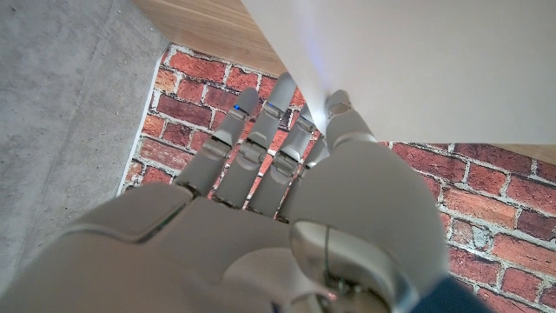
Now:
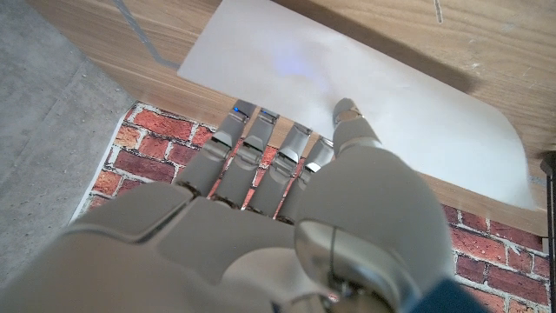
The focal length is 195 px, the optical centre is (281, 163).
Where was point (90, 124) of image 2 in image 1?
[132, 66]
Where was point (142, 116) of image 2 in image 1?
[177, 58]
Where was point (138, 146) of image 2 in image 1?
[176, 90]
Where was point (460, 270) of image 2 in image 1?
[521, 225]
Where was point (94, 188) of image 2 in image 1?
[143, 130]
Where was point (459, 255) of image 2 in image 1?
[524, 209]
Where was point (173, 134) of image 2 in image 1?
[207, 76]
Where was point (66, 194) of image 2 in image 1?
[121, 134]
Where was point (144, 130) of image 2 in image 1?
[180, 74]
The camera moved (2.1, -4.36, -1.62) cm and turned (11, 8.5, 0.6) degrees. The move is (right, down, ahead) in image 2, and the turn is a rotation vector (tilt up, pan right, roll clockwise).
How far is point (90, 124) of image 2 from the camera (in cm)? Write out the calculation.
Same point in image 1: (132, 66)
Lens distortion: small, but non-square pixels can throw off triangulation
Estimated depth ≈ 51.3 cm
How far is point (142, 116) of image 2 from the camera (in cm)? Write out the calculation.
Same point in image 1: (177, 58)
Lens distortion: small, but non-square pixels can throw off triangulation
Estimated depth ≈ 61.7 cm
